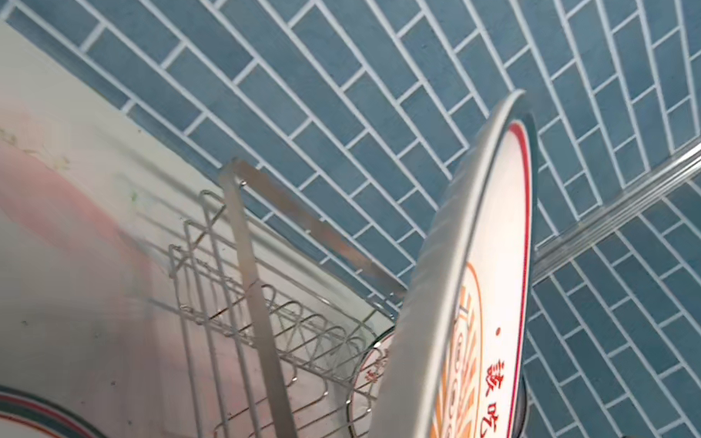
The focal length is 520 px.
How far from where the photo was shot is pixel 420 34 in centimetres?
62.5

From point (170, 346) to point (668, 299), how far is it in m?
0.733

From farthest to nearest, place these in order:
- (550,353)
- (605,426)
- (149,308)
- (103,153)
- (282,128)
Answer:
1. (550,353)
2. (605,426)
3. (282,128)
4. (103,153)
5. (149,308)

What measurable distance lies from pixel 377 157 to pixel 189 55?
0.261 m

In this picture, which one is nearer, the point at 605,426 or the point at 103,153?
the point at 103,153

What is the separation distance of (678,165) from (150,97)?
78.7cm

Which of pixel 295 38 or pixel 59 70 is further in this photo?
pixel 295 38

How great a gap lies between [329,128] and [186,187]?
0.636ft

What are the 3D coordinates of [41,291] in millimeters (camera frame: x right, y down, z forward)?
(-198, 45, 327)

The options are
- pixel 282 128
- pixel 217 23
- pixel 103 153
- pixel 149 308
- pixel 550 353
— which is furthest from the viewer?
pixel 550 353

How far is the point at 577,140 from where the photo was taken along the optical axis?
0.790 metres

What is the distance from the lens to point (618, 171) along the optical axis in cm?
85.3

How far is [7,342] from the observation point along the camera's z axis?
285 millimetres

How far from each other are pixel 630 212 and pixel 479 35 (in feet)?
1.422

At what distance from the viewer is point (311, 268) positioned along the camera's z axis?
0.717 metres

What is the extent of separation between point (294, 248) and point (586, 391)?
19.38 inches

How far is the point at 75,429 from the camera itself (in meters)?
0.257

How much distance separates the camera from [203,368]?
405mm

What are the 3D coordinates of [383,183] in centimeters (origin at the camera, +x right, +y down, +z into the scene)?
(4.4, -3.9, 74.1)

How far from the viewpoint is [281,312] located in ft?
1.846

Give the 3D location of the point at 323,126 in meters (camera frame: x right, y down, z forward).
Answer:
(-0.035, -0.099, 0.663)

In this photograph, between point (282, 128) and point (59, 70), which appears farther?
point (282, 128)

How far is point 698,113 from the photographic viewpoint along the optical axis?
82.4cm
